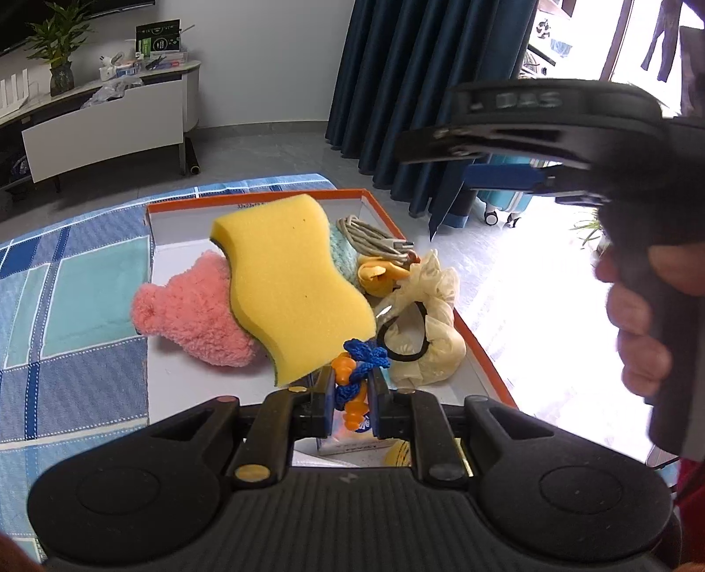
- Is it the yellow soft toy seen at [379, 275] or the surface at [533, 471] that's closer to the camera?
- It looks like the surface at [533, 471] is nearer.
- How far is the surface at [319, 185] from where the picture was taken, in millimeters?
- It's about 430 millimeters away.
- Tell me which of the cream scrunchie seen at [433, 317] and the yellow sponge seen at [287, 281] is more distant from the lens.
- The cream scrunchie, it's more distant.
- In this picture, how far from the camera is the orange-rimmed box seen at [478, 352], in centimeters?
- Close to 22.4 centimeters.
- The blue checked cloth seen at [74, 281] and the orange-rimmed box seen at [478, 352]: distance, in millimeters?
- Best guess: 370 millimeters.
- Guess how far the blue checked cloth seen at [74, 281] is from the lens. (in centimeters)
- 23.9 centimeters from the camera.
